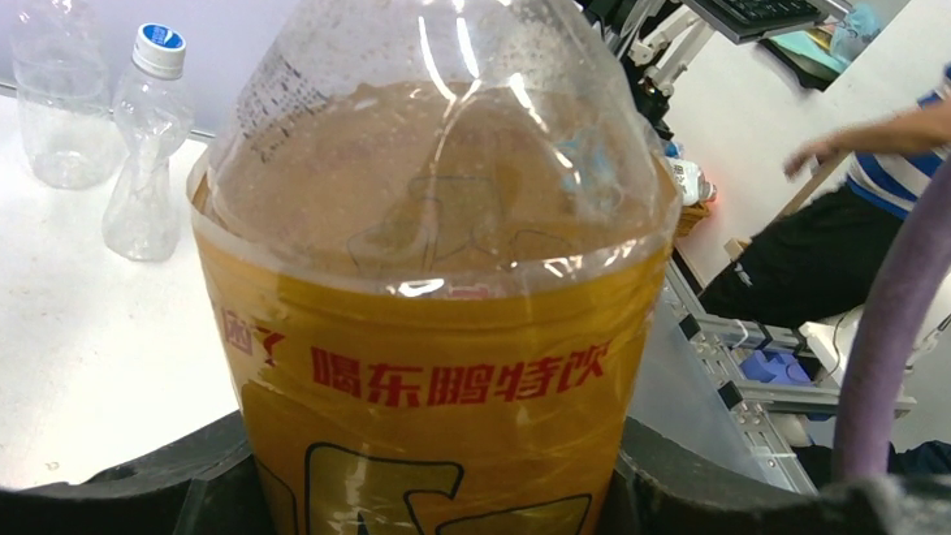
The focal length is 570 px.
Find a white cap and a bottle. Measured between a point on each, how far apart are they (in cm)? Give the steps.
White cap: pixel (158, 44), depth ≈ 37.6 cm
Bottle: pixel (155, 116), depth ≈ 40.4 cm
Difference across the image ≈ 4.3 cm
Depth difference = 40.4 - 37.6 = 2.8 cm
Total distance = sqrt(difference across the image^2 + depth difference^2) = sqrt(4.3^2 + 2.8^2) = 5.1 cm
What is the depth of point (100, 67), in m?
0.47
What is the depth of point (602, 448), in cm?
8.0
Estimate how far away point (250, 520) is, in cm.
8.5
